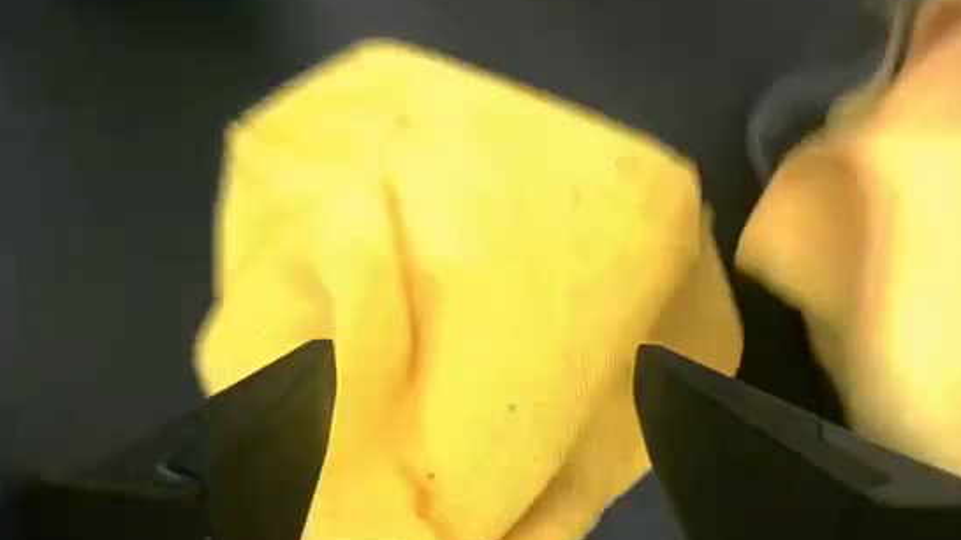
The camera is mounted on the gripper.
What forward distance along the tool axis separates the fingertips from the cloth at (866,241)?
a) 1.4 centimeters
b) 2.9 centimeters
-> b)
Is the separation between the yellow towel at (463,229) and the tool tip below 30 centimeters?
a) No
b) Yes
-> b)
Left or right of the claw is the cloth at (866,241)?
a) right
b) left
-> a)
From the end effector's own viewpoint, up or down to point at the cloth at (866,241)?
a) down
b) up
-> b)
